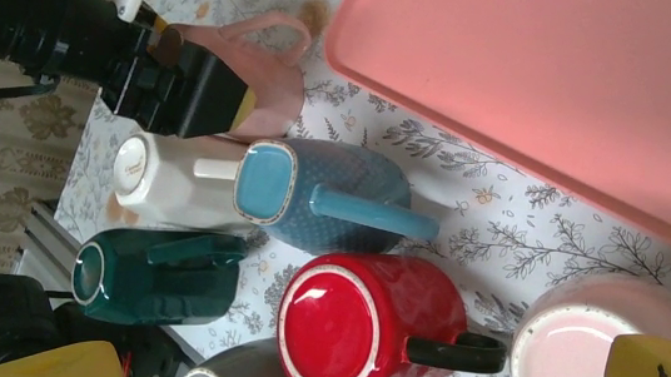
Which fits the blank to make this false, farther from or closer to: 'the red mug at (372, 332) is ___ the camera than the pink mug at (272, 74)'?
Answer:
farther from
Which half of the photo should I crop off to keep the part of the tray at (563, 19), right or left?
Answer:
left
